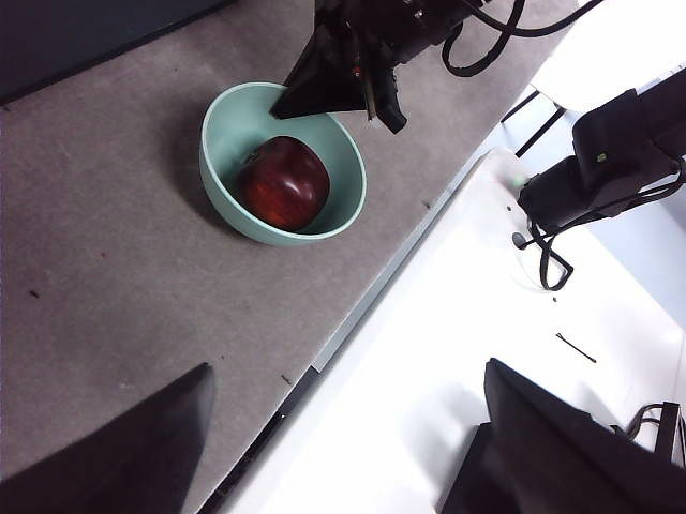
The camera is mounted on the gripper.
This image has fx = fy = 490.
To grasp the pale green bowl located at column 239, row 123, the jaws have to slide left.
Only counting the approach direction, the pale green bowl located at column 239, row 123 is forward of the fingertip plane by 26 cm.
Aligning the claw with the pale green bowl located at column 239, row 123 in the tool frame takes 8 cm to the left and 4 cm up.
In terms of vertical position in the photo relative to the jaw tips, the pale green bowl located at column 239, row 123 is further up.
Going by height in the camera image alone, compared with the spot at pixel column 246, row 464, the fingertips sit higher.
